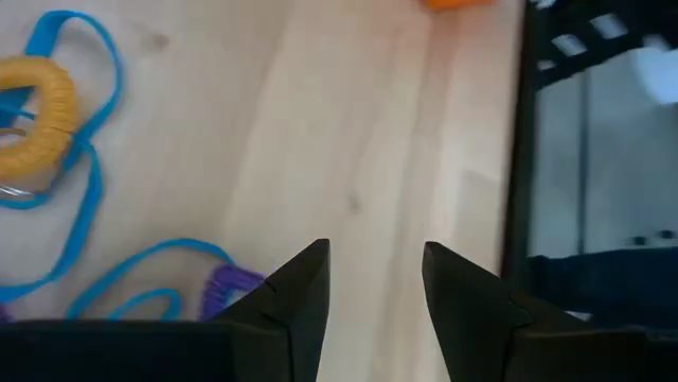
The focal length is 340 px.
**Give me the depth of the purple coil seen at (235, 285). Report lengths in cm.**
About 14 centimetres.

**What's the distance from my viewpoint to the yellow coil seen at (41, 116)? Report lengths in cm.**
11 centimetres from the camera.

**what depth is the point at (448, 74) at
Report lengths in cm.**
Somewhere near 23 centimetres.

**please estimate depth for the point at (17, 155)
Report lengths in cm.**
The camera is 11 centimetres from the point at (17, 155).

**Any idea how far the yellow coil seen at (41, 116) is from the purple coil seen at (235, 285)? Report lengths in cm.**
approx 9 centimetres

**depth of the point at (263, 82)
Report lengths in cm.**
Somewhere near 16 centimetres.

